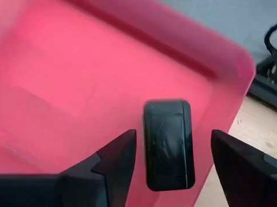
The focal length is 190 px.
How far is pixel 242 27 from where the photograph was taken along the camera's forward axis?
3.558 ft

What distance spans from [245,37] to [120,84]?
45.38 inches

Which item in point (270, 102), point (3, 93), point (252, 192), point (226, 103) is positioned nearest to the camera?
point (252, 192)

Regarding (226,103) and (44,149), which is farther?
(44,149)

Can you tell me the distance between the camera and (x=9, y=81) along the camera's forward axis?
0.695 ft

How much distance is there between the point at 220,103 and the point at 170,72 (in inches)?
2.56

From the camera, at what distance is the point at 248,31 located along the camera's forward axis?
1077 mm

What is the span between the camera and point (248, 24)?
1.09m

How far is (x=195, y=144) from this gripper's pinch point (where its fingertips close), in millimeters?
85

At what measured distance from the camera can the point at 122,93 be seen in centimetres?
20.7

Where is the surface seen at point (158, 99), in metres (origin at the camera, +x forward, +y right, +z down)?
(0.205, 0.022, -0.005)

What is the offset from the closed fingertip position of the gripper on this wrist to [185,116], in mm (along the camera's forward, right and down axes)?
(9, 9, -11)

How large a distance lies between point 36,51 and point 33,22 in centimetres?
3.5

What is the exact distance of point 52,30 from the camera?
0.22 meters

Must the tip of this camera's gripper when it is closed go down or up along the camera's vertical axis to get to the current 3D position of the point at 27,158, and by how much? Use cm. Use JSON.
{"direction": "down", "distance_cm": 3.7}

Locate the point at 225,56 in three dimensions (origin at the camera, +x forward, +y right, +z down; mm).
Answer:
(161, 78, -43)

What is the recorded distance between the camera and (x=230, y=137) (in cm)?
8.9

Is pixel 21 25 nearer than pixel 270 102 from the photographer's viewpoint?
No

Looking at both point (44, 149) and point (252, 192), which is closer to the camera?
point (252, 192)

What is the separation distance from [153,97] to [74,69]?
0.300ft

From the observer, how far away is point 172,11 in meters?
0.15

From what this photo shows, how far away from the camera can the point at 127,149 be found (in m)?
0.08

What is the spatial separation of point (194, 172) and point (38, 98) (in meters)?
0.18

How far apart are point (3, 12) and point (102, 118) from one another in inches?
5.86

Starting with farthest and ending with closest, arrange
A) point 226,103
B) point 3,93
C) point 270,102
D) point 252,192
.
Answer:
point 3,93, point 270,102, point 226,103, point 252,192

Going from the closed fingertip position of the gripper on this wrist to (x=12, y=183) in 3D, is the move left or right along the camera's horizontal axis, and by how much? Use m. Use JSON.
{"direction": "left", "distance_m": 0.045}

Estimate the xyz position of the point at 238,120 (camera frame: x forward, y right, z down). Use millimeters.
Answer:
(202, 113, 19)
